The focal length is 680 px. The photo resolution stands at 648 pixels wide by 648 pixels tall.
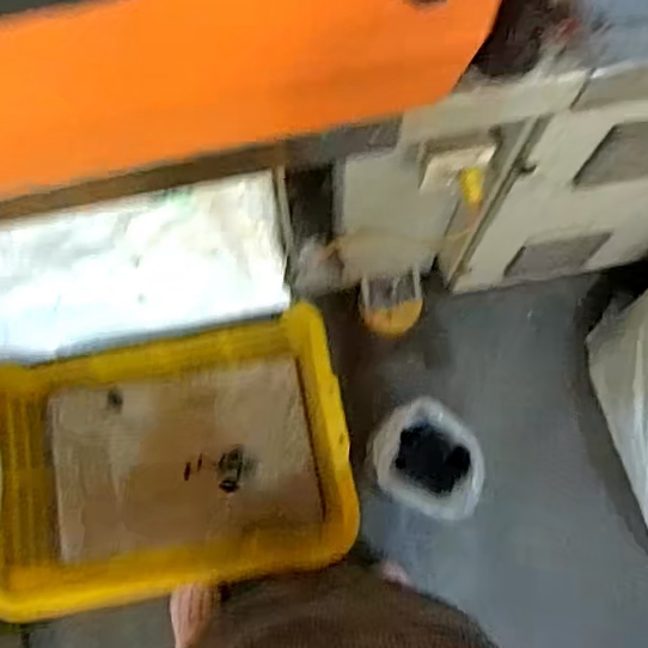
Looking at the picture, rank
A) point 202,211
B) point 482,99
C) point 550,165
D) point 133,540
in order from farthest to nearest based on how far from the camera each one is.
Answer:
point 133,540
point 202,211
point 550,165
point 482,99

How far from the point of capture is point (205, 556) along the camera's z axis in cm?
125.5

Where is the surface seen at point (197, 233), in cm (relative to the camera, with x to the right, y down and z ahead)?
(-21.4, -15.3, 113.6)

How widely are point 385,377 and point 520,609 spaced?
51.6cm

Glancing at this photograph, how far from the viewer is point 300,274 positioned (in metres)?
1.292

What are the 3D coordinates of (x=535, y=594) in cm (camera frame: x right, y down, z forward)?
(40.7, 52.4, 135.3)

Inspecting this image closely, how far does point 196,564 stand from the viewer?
1249 millimetres

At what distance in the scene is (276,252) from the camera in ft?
3.730

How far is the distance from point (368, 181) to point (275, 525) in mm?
660

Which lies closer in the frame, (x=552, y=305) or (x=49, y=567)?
(x=49, y=567)

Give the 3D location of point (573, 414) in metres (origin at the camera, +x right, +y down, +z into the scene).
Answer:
(0.483, 0.175, 1.352)

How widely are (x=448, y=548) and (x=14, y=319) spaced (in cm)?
91.9

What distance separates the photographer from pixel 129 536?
4.304 ft

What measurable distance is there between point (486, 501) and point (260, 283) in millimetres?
636

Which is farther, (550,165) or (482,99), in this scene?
(550,165)

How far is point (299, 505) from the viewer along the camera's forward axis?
1276mm

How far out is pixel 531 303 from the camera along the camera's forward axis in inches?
52.37

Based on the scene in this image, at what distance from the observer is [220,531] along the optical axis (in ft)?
4.161

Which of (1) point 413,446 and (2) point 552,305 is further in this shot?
(2) point 552,305

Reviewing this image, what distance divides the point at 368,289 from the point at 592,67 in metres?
0.734

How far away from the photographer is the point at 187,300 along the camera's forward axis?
1.180 metres

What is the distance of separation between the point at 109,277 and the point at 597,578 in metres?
1.066

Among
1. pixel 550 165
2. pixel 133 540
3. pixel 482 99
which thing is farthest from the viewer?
pixel 133 540
